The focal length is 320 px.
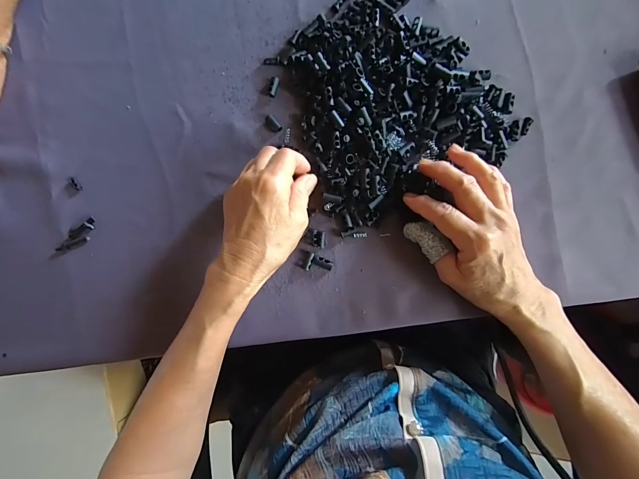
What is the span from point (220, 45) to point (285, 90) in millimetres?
87

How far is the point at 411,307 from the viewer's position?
0.999 feet

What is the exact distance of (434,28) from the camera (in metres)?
0.307

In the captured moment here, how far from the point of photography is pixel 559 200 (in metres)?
0.296

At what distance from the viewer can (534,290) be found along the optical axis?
0.855 ft

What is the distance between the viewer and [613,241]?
294 millimetres

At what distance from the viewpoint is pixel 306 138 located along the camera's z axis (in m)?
0.312

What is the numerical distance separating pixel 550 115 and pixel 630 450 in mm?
287

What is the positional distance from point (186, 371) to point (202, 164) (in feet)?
0.651

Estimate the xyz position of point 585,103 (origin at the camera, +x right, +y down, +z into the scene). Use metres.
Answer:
(0.251, -0.129, 0.298)

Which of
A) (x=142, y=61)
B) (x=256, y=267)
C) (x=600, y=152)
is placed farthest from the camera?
(x=142, y=61)

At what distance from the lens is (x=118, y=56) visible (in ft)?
1.118

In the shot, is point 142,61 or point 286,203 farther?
point 142,61

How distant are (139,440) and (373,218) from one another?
10.28 inches

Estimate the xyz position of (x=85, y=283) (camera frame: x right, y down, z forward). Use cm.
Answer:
(-24.9, 4.7, 33.5)

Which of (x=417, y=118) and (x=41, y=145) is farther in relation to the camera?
(x=41, y=145)

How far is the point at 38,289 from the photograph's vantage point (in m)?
0.337

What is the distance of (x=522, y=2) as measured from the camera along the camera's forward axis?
308 mm

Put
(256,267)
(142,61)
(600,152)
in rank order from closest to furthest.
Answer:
(256,267)
(600,152)
(142,61)

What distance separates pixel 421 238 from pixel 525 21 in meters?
0.239

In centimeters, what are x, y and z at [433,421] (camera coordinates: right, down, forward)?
(10.2, 16.3, 28.3)

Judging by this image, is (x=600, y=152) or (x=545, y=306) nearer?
(x=545, y=306)

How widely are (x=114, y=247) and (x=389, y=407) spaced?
0.316 meters
